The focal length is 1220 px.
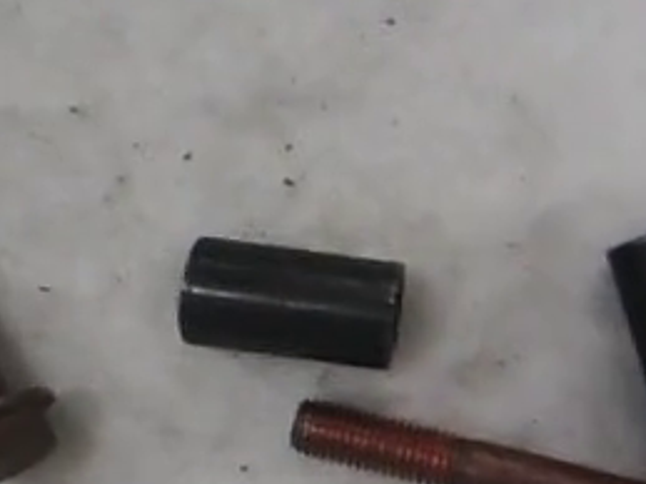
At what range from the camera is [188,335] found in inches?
7.81

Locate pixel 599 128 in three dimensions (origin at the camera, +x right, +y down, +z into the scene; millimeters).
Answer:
(47, -20, 206)

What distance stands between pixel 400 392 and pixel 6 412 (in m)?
0.063

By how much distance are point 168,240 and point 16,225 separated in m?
0.026

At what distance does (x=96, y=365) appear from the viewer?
0.213 m

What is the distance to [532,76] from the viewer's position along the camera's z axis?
0.682 feet

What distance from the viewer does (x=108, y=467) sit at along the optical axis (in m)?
0.211

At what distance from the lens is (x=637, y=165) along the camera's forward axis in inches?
8.06

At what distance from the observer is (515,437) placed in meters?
0.204

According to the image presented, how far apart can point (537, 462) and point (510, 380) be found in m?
0.016

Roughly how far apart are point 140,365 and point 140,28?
0.058m

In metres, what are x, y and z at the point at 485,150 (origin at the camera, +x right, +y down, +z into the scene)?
(0.028, -0.016, 0.208)

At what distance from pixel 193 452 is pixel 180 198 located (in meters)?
0.043

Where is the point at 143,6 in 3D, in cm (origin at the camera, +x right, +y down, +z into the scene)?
(-3.0, -4.0, 21.6)

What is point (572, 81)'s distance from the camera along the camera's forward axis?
0.680ft

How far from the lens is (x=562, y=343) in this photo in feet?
0.669

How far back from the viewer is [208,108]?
0.214 m
